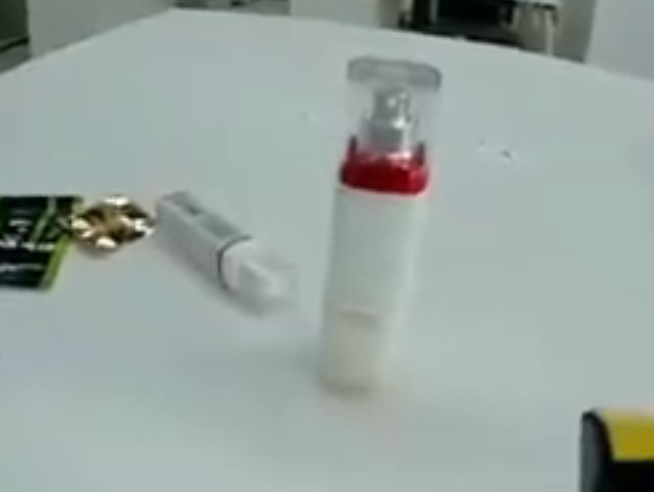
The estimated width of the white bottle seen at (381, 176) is 4 centimeters.
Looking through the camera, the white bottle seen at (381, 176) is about 23 centimeters away.
